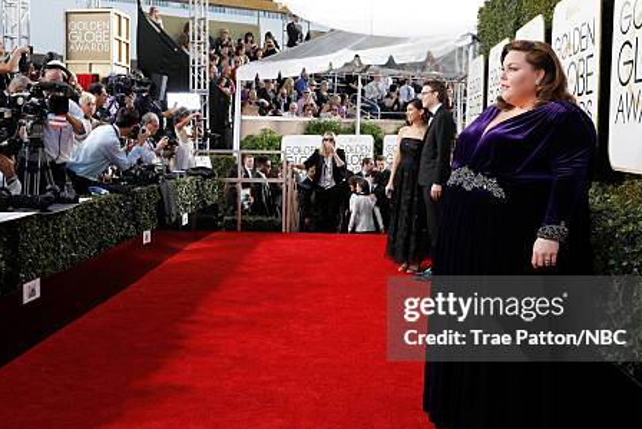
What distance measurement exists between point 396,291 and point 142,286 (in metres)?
1.98

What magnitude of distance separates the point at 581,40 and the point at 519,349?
2053mm

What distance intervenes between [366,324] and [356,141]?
24.6 feet

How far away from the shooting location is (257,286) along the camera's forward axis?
6743mm

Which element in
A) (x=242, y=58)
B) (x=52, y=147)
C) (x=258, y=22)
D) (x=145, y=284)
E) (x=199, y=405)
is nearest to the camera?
(x=199, y=405)

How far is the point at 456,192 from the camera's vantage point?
3261 mm

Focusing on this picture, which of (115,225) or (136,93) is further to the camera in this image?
(136,93)

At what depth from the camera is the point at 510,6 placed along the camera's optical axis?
681 centimetres

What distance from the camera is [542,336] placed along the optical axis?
317 centimetres

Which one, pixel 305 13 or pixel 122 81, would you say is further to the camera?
pixel 305 13

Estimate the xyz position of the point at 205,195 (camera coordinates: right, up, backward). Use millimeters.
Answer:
(-1380, 223, -10232)

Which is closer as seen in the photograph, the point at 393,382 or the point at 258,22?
the point at 393,382

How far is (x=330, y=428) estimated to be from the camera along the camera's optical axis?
3315 millimetres

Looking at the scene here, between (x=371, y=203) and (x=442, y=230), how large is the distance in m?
7.55

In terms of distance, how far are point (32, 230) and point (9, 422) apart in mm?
1464

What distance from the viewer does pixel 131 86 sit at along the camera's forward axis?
344 inches

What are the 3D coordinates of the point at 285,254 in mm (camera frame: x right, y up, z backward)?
(-359, -410, -8743)

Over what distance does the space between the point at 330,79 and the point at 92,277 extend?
12895mm

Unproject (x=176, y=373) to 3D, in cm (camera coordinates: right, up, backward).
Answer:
(-70, -77, -412)

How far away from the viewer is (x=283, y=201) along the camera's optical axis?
37.2ft

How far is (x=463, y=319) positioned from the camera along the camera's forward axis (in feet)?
10.8

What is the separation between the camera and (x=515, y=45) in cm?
314

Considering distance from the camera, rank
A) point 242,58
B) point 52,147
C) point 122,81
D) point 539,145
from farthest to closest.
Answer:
point 242,58
point 122,81
point 52,147
point 539,145
